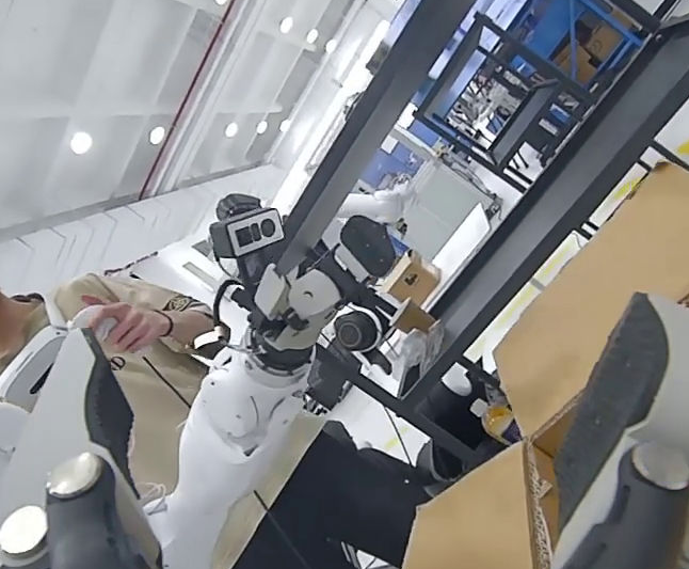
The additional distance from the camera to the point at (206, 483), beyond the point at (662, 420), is 49.9 cm.
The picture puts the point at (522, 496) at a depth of 34.4 cm.
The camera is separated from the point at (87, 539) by 7.0 cm.
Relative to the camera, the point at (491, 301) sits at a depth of 75.2 cm.
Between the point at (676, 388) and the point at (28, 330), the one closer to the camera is the point at (676, 388).
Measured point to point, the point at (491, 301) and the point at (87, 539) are 72.5 cm apart.
